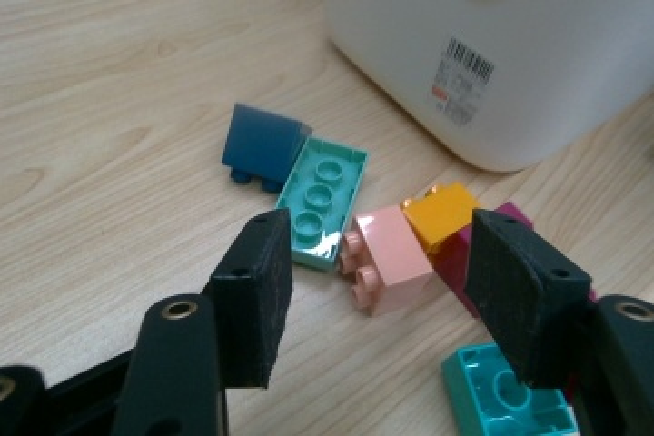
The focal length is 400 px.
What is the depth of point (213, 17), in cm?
26.5
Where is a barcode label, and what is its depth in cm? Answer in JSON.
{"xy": [460, 77], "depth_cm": 17.5}
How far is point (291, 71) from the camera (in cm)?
24.3
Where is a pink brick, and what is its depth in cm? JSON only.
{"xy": [389, 264], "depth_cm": 14.2}
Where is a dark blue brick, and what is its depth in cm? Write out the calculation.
Position in the image: (260, 144)
Endpoints: (228, 139), (294, 159)
Size in the image = sqrt((294 - 228)**2 + (159 - 139)**2) = 69 px
Actual size ~ 3.1 cm
Distance = focal length * actual size / size in the image = 400 * 3.1 / 69 = 18.0 cm
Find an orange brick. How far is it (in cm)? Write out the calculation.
Position in the image: (444, 211)
Endpoints: (429, 189), (454, 232)
Size in the image = sqrt((454 - 429)**2 + (232 - 189)**2) = 50 px
Actual size ~ 2.0 cm
Distance = focal length * actual size / size in the image = 400 * 2.0 / 50 = 16.0 cm
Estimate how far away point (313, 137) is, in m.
0.194
